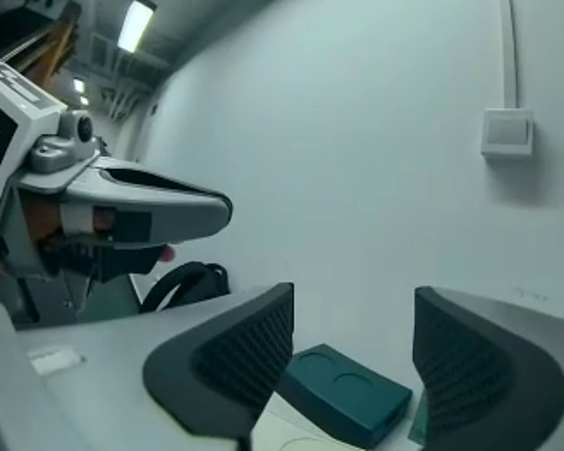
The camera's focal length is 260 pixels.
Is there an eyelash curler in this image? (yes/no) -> No.
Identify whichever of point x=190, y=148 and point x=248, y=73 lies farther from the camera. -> Point x=190, y=148.
